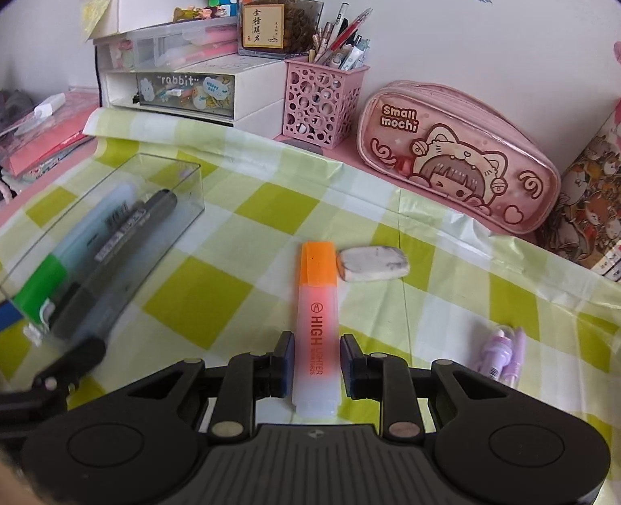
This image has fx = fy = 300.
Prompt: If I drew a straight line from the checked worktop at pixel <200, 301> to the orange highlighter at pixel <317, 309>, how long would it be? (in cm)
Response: 7.5 cm

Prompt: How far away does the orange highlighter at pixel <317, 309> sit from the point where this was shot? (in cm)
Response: 15.7 cm

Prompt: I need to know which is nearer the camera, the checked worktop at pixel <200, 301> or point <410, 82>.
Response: the checked worktop at pixel <200, 301>

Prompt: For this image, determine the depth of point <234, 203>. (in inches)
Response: 9.8 in

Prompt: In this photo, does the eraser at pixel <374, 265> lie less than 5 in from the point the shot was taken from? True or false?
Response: false

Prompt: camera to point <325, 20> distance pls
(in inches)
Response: 11.3 in

